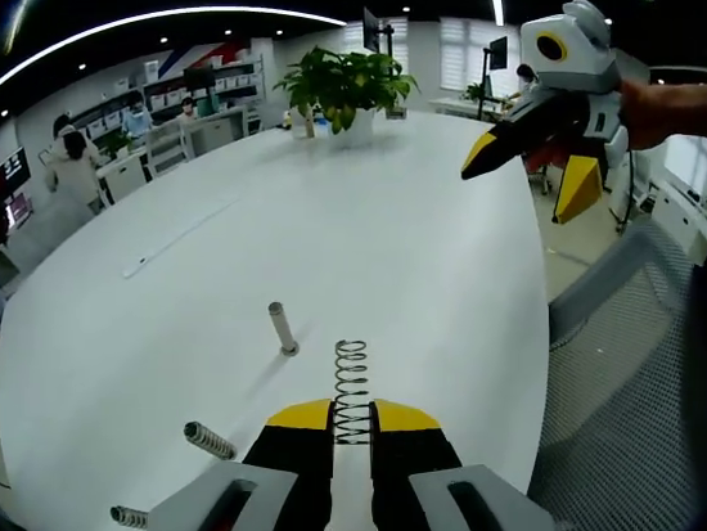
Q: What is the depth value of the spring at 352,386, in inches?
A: 8 inches, roughly.
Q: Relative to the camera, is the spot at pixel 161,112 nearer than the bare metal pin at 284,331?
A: No
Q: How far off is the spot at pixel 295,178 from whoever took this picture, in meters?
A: 0.59 meters.
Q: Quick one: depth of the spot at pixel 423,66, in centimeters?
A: Its depth is about 425 centimeters.
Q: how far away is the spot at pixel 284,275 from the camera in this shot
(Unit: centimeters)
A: 32 centimeters, roughly.
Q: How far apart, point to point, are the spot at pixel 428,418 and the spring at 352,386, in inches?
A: They're about 5 inches apart.
